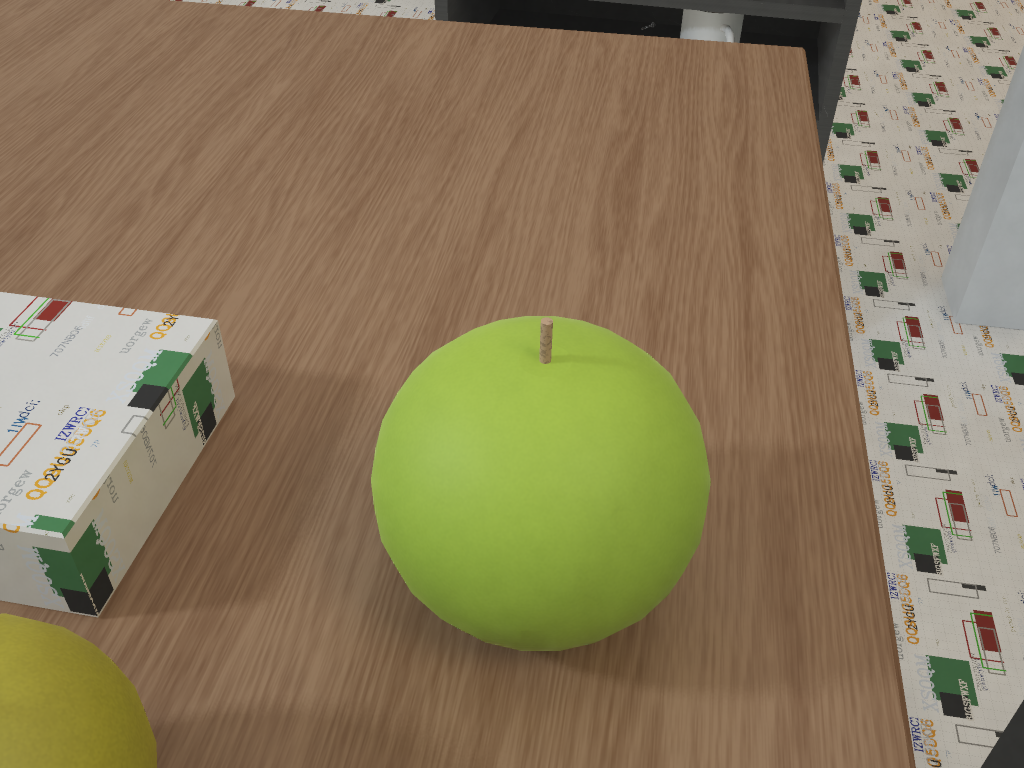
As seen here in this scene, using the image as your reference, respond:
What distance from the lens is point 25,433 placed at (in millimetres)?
245

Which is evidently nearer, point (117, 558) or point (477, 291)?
point (117, 558)

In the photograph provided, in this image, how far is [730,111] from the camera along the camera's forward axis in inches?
18.27

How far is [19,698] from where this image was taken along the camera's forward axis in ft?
0.53

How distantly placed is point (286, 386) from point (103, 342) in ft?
0.18

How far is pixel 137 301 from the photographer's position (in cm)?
34.1

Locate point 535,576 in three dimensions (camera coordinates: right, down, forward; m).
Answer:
(0.005, 0.038, 0.193)

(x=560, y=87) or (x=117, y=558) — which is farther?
(x=560, y=87)

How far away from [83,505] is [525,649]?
10.8 centimetres

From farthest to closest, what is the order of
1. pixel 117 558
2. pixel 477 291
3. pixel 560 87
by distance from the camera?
1. pixel 560 87
2. pixel 477 291
3. pixel 117 558

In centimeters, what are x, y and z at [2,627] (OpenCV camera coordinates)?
(-9.0, 4.3, 17.4)

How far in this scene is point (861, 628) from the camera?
9.48 inches

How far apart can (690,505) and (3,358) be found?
0.623 ft

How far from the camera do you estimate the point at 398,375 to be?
1.025 feet

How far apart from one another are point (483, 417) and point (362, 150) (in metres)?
0.26

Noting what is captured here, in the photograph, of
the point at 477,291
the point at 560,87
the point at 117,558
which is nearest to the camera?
the point at 117,558

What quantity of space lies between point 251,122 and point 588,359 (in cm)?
30.0

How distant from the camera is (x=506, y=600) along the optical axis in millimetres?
197

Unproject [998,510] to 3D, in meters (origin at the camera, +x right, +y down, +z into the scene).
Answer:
(0.666, 0.173, 1.341)

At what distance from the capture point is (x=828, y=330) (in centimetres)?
33.3

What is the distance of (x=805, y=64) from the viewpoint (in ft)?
1.67

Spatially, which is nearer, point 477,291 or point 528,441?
point 528,441

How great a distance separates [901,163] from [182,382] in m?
2.12
